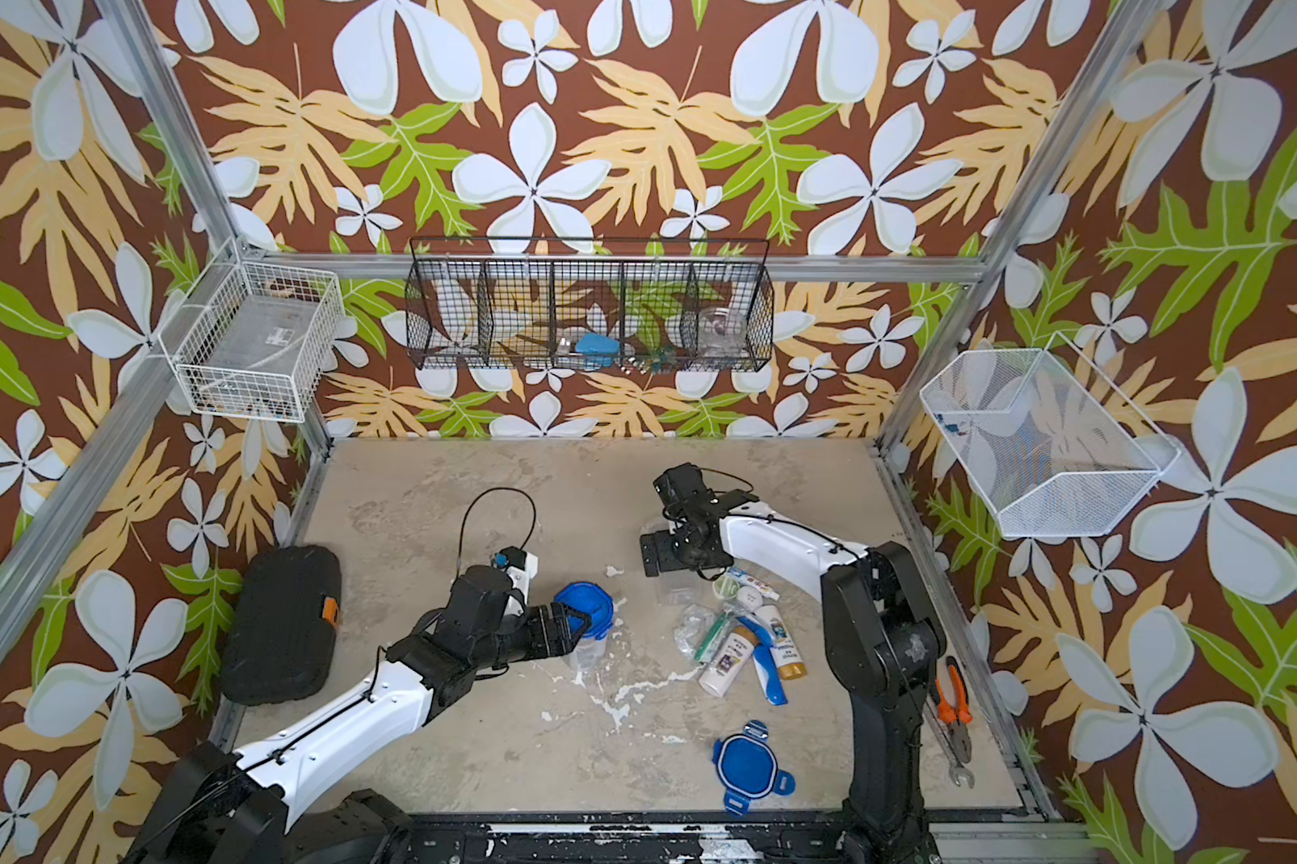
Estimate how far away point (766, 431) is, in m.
1.260
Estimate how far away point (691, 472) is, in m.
0.820
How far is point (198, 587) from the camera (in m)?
0.882
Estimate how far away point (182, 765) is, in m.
0.433
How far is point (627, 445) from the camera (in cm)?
124.4
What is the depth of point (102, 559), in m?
0.686
